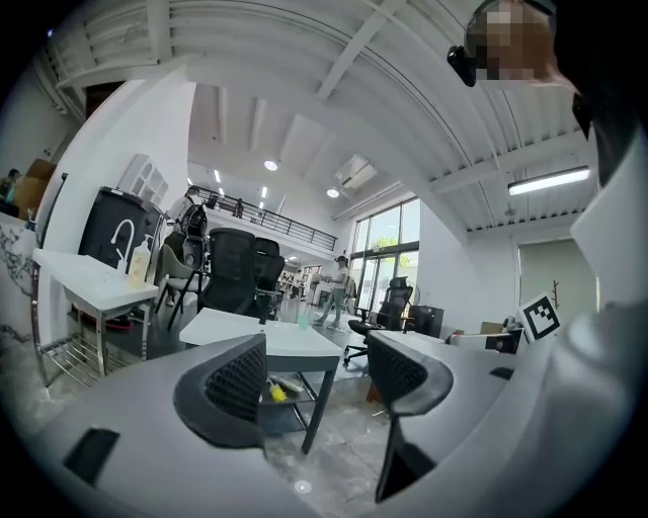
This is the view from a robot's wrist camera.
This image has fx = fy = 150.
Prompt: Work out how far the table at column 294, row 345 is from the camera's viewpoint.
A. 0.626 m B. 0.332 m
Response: A.

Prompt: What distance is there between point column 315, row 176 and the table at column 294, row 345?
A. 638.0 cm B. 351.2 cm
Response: A.

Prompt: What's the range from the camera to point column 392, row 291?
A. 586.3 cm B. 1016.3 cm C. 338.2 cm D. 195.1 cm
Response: D.

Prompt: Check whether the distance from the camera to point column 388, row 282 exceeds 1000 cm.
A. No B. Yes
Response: A.

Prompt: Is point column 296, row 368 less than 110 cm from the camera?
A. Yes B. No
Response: A.

